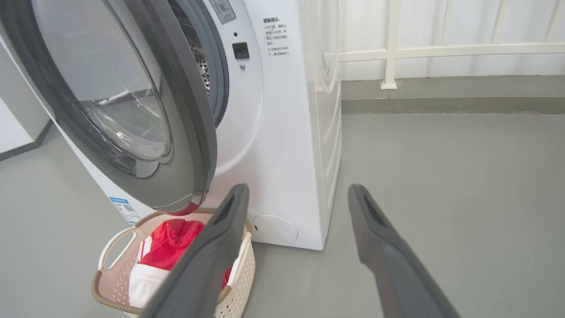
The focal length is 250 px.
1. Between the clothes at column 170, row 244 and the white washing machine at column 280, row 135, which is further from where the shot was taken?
The clothes.
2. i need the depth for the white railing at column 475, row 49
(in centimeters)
85.5 cm.
